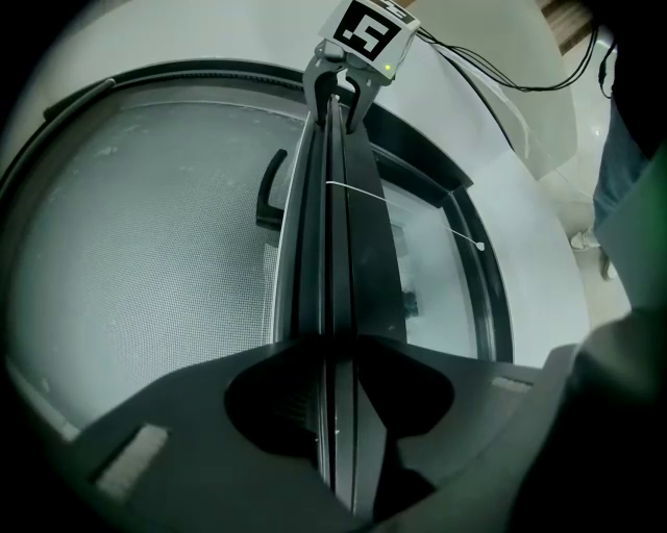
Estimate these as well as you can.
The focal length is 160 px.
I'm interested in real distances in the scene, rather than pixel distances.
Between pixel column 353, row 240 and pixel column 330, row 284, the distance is 45 mm.
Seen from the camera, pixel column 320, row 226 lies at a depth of 125 mm.
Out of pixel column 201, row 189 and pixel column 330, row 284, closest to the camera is pixel column 330, row 284.
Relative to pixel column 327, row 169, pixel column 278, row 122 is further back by 166 mm.
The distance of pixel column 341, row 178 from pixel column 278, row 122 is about 357 mm.
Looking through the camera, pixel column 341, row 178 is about 145 mm away.
